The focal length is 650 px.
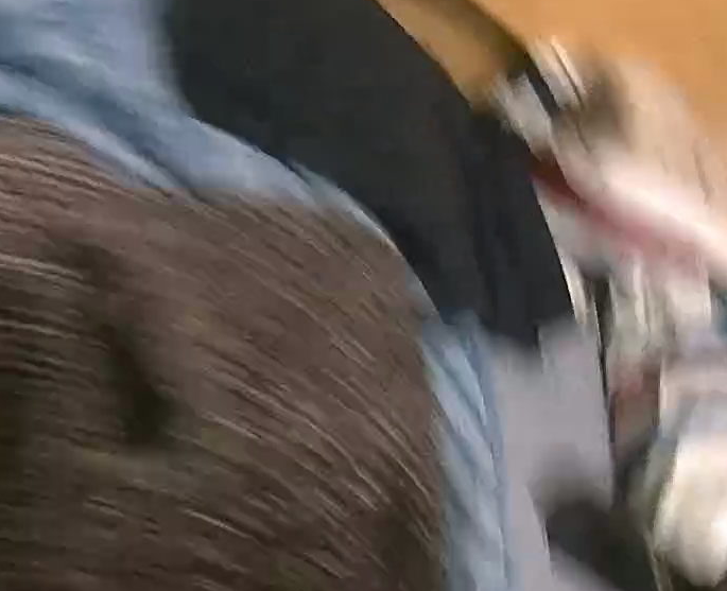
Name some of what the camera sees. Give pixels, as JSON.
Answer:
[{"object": "brown knitted garment", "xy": [114, 456]}]

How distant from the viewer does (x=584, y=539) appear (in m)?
0.467

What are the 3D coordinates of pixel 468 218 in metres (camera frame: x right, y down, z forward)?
(0.078, -0.059, 0.480)

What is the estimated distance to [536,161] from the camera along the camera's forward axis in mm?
609

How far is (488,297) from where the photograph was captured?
0.480 m

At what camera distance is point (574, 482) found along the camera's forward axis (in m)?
0.489

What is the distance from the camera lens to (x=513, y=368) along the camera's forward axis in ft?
1.591

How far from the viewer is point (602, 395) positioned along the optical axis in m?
0.567

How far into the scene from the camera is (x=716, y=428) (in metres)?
0.532

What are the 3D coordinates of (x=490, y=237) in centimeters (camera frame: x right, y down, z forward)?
(9.9, -4.7, 50.4)

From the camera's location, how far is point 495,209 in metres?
0.525
